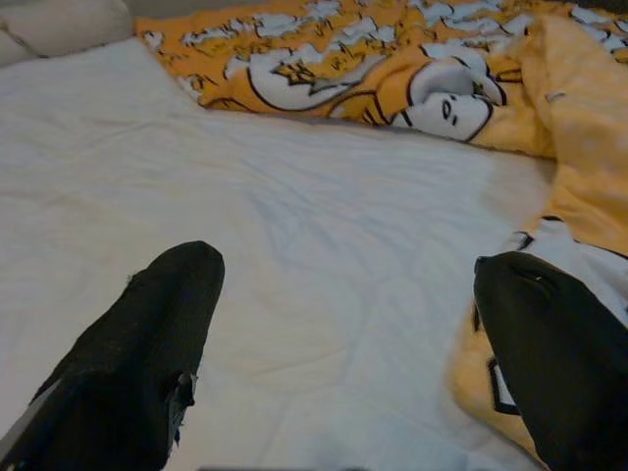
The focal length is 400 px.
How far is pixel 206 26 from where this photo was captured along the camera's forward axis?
0.936 metres

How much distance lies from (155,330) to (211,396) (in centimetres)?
23.0

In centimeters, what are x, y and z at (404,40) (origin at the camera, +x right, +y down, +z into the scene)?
(16.3, -36.7, 73.6)

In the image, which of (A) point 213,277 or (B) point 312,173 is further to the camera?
(B) point 312,173

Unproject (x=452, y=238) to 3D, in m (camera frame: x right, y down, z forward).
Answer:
(0.123, 0.001, 0.360)

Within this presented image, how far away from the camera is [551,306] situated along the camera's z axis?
72mm

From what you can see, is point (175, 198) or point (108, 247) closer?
point (108, 247)

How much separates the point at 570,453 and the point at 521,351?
0.019m

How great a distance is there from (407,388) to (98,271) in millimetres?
287

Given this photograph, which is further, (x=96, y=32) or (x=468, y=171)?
(x=96, y=32)

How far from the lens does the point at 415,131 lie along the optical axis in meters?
0.506

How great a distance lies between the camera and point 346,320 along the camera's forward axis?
12.06 inches

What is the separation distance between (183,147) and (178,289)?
0.493 metres

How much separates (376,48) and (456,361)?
0.648m

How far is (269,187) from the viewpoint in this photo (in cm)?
44.3

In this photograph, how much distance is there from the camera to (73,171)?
50.4 cm

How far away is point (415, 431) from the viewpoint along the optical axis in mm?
254

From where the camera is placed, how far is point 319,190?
0.433 meters

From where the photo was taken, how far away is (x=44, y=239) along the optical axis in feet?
1.325

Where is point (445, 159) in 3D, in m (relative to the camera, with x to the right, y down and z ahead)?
(0.147, -0.090, 0.455)

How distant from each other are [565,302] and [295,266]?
287mm

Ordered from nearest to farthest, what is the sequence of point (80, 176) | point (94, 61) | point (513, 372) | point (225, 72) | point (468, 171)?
point (513, 372) → point (468, 171) → point (80, 176) → point (225, 72) → point (94, 61)

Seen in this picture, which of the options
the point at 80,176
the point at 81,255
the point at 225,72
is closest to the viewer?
the point at 81,255
